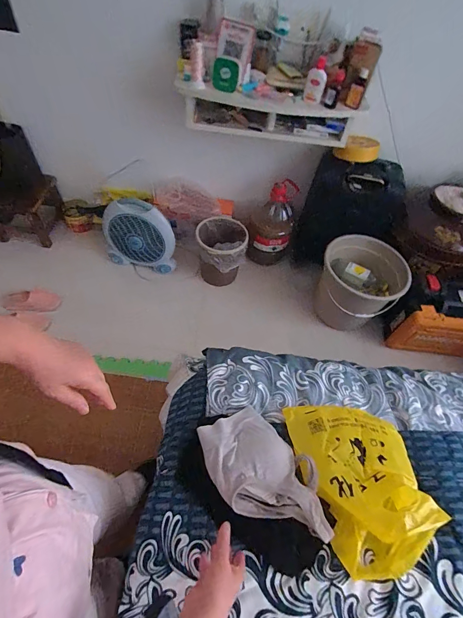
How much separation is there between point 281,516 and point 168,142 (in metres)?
1.467

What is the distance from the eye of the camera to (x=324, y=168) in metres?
1.458

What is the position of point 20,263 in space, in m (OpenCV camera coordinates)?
(-1.312, -0.283, 1.976)

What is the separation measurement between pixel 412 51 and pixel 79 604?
1.857m

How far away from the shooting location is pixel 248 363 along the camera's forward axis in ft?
2.538

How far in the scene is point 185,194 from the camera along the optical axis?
166.2 cm

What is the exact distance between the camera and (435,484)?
2.090 ft

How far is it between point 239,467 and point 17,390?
0.951 metres

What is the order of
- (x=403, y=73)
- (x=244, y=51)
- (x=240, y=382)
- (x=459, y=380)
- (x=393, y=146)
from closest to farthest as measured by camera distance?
(x=240, y=382), (x=459, y=380), (x=244, y=51), (x=403, y=73), (x=393, y=146)

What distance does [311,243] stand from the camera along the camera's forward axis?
5.397 ft

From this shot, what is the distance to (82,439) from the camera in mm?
1176

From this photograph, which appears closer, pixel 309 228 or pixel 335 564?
pixel 335 564

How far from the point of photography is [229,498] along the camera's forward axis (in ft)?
1.823

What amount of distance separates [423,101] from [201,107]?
3.400 feet

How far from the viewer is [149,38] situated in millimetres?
1196

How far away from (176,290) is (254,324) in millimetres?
494

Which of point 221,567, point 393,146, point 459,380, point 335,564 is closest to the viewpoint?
point 221,567

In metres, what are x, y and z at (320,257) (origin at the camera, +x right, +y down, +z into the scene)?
(0.454, -0.262, 1.633)

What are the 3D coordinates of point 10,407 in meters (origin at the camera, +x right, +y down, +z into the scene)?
(-0.778, 0.345, 1.119)

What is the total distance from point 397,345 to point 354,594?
1.233 meters

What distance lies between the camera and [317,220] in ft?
5.227

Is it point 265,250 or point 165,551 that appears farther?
point 265,250

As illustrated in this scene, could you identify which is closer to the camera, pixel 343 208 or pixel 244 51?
pixel 244 51
